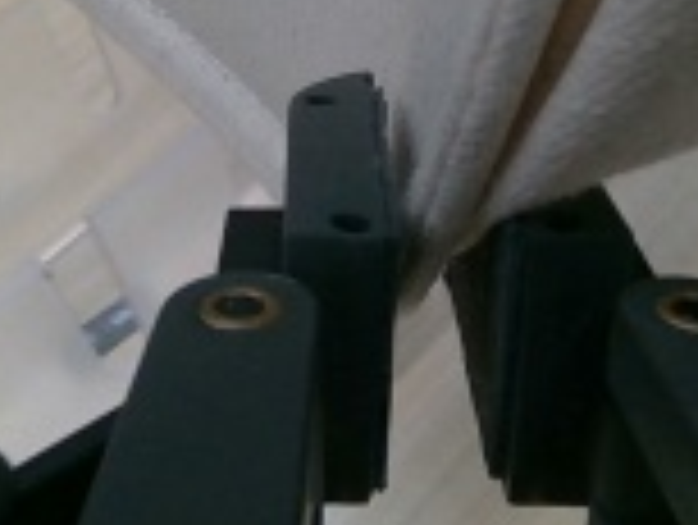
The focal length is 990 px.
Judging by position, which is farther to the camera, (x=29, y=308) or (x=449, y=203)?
(x=29, y=308)

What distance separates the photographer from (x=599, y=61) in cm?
7.6

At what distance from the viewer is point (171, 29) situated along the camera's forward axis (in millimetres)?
165

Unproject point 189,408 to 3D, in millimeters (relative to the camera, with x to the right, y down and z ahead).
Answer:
(-10, 9, 66)

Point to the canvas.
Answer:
[421, 203]

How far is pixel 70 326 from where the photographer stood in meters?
0.18

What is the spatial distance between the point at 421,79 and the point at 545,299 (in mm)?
27

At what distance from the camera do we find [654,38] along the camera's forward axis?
0.07 m

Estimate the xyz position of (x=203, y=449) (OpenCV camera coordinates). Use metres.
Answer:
(-0.009, 0.011, 0.063)

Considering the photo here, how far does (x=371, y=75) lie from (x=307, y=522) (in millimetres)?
73

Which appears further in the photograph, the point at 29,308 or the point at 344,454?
the point at 29,308

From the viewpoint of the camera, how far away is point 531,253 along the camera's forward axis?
0.09 meters

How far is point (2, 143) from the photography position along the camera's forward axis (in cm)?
23.9

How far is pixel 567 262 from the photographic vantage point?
85mm

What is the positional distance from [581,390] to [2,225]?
0.19 m

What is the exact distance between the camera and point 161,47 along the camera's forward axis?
16.5cm

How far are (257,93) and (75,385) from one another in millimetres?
71
